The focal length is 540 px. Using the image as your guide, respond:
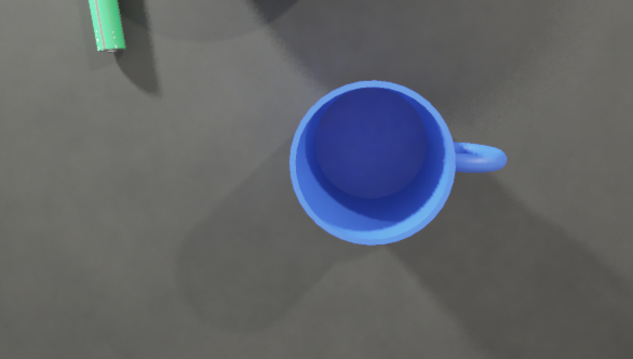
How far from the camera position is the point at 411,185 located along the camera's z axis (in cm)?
36.8

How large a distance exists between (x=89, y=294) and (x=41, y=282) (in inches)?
1.50

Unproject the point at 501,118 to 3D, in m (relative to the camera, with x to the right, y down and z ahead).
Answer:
(0.130, -0.043, 0.371)

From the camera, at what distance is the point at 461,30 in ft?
1.193

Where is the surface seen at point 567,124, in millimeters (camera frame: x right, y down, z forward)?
(175, -38, 367)

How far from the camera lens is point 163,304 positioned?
41.8 centimetres

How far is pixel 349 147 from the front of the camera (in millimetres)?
380

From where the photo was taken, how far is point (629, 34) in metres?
0.354

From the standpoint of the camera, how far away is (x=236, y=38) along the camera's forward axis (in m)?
0.379

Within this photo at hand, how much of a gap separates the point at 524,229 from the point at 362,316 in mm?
135

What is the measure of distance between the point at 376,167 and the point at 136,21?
19.8 centimetres

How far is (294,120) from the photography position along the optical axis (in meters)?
0.385

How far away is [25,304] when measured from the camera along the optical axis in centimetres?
42.8
